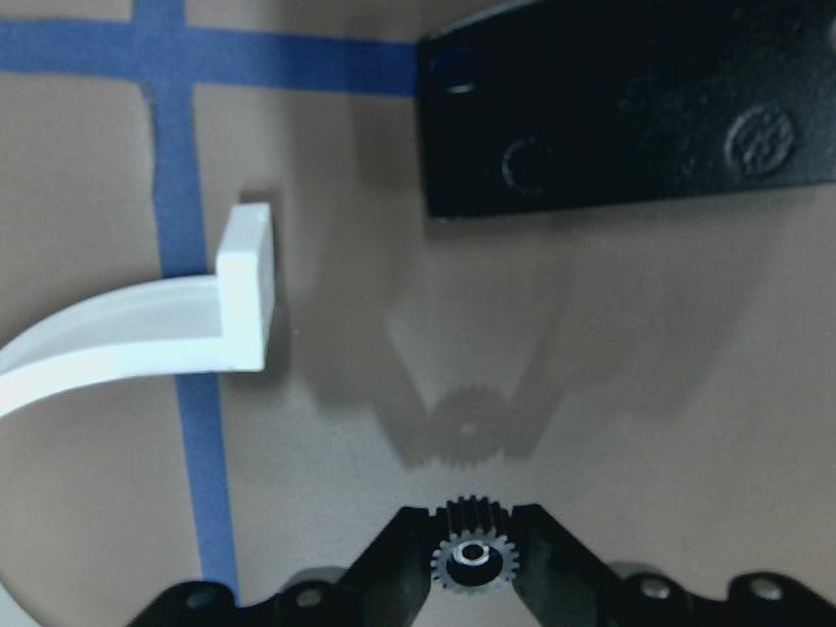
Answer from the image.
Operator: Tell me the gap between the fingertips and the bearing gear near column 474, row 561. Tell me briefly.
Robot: 1.4 cm from the fingertips.
